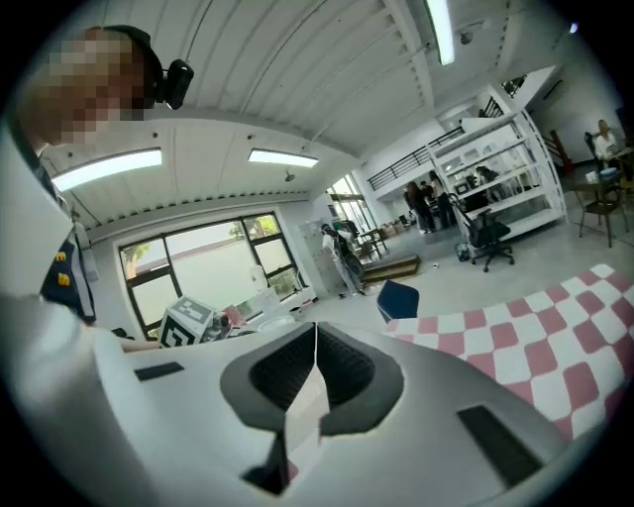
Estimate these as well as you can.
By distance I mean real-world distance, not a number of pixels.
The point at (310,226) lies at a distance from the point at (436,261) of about 2.82m.
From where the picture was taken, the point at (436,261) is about 2.47m away.
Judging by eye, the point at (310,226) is 3.53m from the camera.
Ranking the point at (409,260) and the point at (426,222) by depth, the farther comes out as the point at (426,222).
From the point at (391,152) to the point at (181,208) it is 6.76m.
